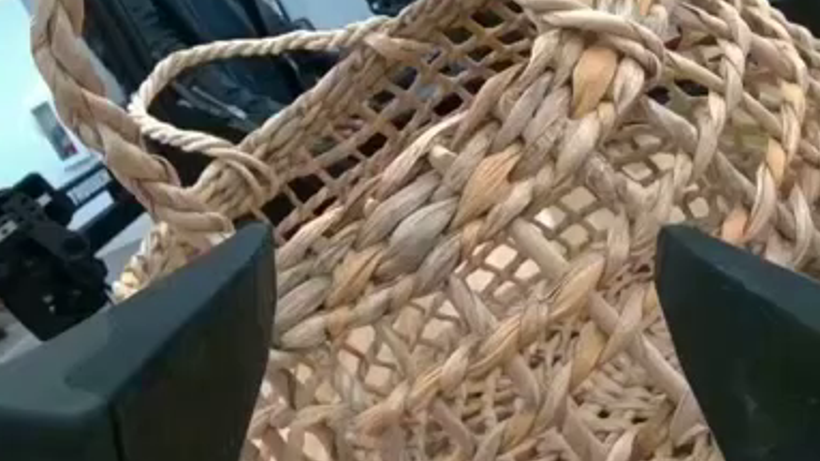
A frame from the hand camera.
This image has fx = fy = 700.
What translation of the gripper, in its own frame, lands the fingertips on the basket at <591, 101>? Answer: 3.4 centimeters to the right, 0.2 centimeters up and 6.8 centimeters forward
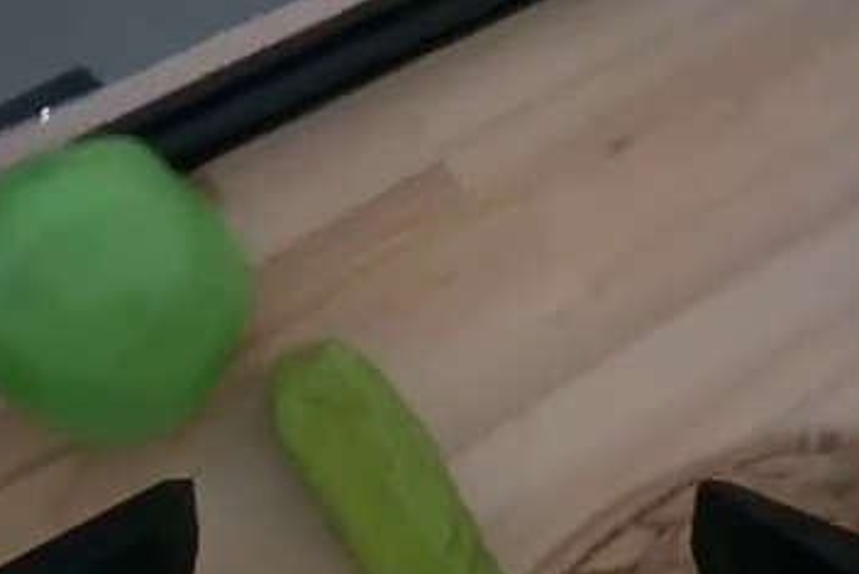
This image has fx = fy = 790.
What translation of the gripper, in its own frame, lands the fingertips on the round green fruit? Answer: 8.1 centimeters to the left, 1.6 centimeters up and 9.4 centimeters forward
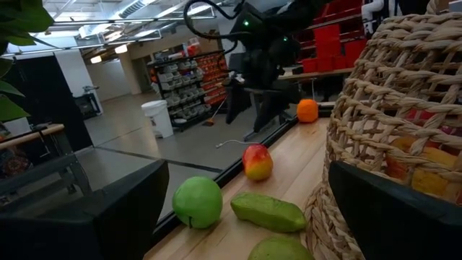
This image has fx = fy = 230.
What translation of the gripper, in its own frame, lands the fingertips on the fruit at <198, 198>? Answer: 6.5 centimeters to the left, 16.6 centimeters down and 21.1 centimeters forward
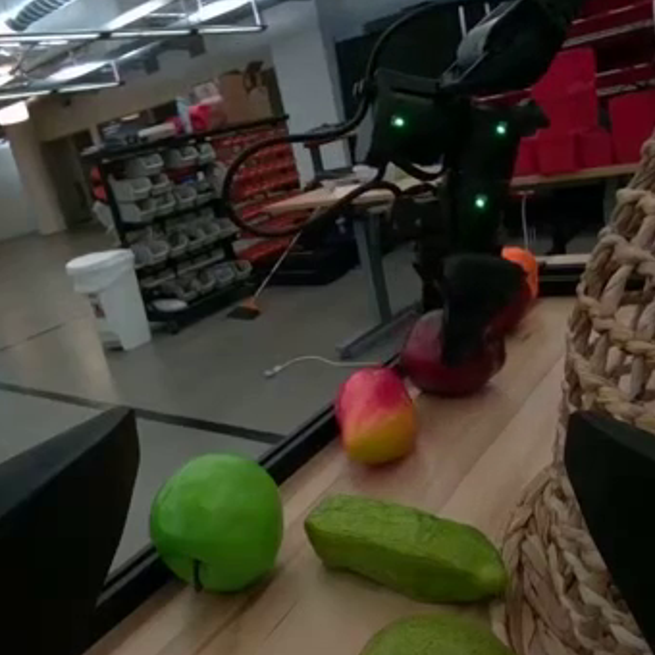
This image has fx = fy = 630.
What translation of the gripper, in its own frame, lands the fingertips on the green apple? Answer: 6.6 centimeters to the left, 17.0 centimeters down and 21.6 centimeters forward
